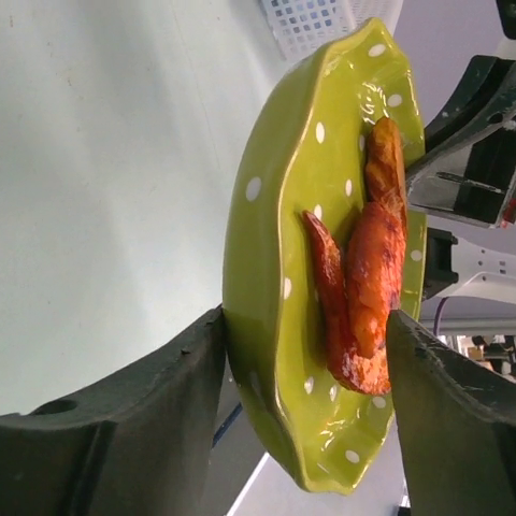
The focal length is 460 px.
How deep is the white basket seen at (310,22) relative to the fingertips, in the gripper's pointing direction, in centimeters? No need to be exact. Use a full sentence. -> The gripper's remaining advance to be level with the white basket seen at (310,22) is 41 centimeters.
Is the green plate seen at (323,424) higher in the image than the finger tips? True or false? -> False.
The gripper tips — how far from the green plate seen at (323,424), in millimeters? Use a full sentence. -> The green plate seen at (323,424) sits 60 millimeters from the gripper's fingertips.
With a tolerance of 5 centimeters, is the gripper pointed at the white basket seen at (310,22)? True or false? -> false
